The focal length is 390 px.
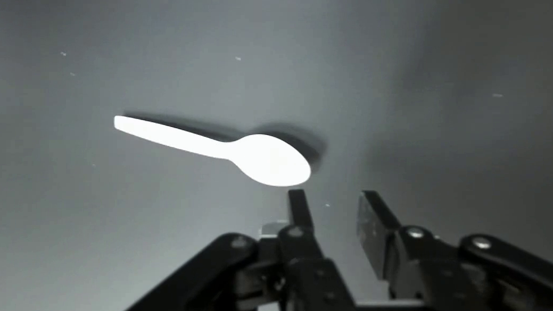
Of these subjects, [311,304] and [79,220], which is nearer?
[311,304]

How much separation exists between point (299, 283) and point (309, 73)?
0.541ft

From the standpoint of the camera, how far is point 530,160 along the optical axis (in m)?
0.219

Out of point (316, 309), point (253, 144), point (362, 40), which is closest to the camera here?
point (316, 309)

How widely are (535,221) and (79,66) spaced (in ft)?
1.031

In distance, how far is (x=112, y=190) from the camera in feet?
1.016

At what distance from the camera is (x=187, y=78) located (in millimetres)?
260

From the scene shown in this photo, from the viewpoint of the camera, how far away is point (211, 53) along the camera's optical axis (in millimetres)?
250

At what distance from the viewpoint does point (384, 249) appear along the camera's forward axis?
14.0 centimetres

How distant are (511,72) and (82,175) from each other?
0.304 meters

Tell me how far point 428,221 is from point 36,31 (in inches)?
11.87

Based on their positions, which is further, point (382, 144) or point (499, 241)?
point (382, 144)

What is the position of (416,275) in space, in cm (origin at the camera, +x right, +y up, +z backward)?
(3.8, -3.2, -10.5)

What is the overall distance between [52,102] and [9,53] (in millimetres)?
48

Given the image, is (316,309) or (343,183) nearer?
(316,309)

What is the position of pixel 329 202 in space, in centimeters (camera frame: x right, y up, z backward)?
(3.5, -3.1, -26.0)

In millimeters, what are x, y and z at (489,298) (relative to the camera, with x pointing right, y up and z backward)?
(65, -44, -121)

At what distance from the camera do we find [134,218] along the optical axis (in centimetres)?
31.2

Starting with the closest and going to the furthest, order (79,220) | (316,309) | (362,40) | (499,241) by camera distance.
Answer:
(316,309)
(499,241)
(362,40)
(79,220)

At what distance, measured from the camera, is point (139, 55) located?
26.5 centimetres

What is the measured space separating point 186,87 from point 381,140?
132 millimetres

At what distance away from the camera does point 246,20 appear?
9.36 inches

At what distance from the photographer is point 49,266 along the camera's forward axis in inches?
14.18
